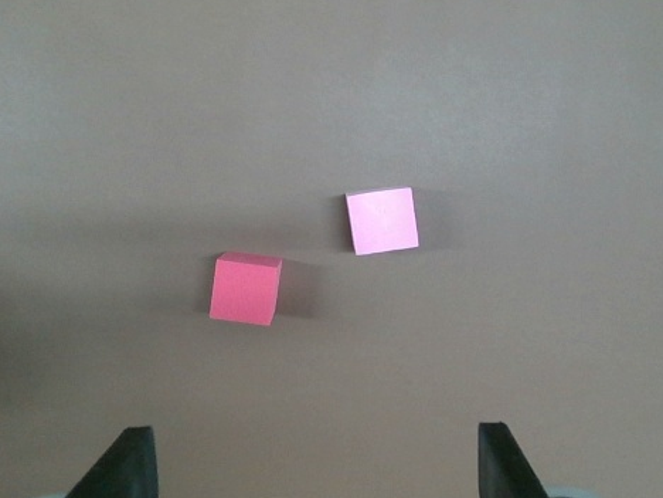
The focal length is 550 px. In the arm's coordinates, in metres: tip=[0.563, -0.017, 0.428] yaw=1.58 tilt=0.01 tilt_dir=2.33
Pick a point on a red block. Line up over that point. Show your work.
Red block: at (247, 287)
Going straight down, the gripper lands at: (339, 242)
Gap right in the image: about -0.089 m
Gap up in the image: about -0.034 m
Image right, in the arm's axes = (cos(yaw), sin(yaw)) = (cos(1.58), sin(1.58)) = (-0.009, 1.000)
Image up, in the arm's axes = (-sin(yaw), cos(yaw)) = (-1.000, -0.009)
Move = gap right * image right + gap up * image up = -0.089 * (-0.009, 1.000) + (-0.034) * (-1.000, -0.009) = (0.035, -0.089) m
New position = tip + move = (0.563, -0.017) + (0.035, -0.089) = (0.598, -0.106) m
Length of the move = sqrt(0.035^2 + (-0.089)^2) = 0.096 m
Lined up to begin with (within 0.02 m)? 0.096 >= 0.02, so no
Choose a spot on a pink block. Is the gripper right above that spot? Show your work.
Pink block: at (381, 220)
Going straight down, the gripper lands at: (339, 242)
Gap right in the image: about 0.042 m
Gap up in the image: about 0.029 m
Image right, in the arm's axes = (cos(yaw), sin(yaw)) = (cos(1.58), sin(1.58)) = (-0.009, 1.000)
Image up, in the arm's axes = (-sin(yaw), cos(yaw)) = (-1.000, -0.009)
Move = gap right * image right + gap up * image up = 0.042 * (-0.009, 1.000) + 0.029 * (-1.000, -0.009) = (-0.029, 0.042) m
New position = tip + move = (0.563, -0.017) + (-0.029, 0.042) = (0.534, 0.025) m
Length of the move = sqrt((-0.029)^2 + 0.042^2) = 0.051 m
Lined up (within 0.02 m)? 0.051 >= 0.02, so no
